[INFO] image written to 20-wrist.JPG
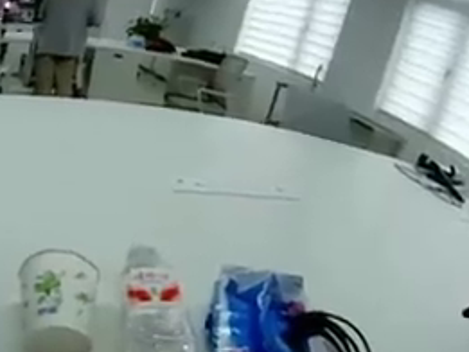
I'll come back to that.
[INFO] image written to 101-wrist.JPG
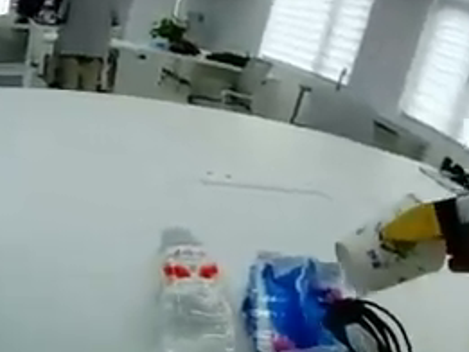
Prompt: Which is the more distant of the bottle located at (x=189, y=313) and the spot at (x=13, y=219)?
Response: It's the spot at (x=13, y=219).

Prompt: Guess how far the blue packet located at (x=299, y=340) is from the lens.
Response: Depth: 0.30 metres.

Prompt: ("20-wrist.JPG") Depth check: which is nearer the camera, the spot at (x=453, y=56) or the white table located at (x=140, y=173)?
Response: The white table located at (x=140, y=173) is in front.

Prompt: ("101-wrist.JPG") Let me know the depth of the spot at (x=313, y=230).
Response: Maybe 0.59 metres.

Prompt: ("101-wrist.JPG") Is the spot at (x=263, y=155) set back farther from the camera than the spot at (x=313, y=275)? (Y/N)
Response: Y

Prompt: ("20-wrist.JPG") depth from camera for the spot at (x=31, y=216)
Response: Maybe 0.44 metres.

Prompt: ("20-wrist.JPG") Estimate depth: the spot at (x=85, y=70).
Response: The spot at (x=85, y=70) sits about 3.14 metres away.

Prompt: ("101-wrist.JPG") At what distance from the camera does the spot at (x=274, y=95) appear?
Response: Depth: 3.71 metres.

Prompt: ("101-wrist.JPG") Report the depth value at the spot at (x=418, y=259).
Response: It's 0.28 metres away.

